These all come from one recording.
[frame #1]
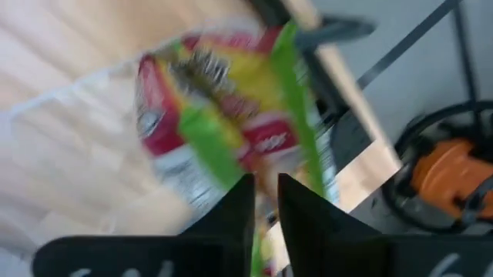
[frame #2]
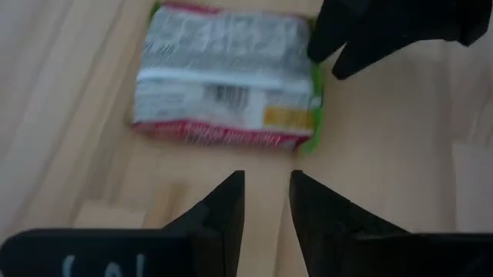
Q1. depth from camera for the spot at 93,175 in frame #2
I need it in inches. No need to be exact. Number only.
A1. 6

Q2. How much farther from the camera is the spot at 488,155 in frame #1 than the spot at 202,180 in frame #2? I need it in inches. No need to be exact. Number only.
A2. 44

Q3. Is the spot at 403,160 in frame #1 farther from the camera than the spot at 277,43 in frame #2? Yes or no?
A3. Yes

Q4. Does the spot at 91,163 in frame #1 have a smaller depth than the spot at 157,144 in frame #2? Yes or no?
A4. No

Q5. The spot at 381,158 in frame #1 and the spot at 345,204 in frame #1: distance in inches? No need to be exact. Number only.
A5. 3

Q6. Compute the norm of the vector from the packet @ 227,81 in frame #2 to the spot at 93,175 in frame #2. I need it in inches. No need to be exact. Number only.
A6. 4

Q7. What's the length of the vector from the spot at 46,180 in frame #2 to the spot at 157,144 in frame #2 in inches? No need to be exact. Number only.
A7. 3

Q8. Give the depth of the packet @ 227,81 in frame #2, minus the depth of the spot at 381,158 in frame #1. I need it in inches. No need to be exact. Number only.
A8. -7

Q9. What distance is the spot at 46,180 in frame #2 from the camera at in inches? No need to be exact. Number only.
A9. 6

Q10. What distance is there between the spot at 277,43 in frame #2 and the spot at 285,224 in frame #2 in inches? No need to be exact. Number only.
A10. 5

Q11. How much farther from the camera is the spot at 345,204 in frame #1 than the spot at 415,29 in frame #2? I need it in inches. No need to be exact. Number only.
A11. 7

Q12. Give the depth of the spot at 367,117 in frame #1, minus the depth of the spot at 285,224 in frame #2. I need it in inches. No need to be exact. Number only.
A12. 4

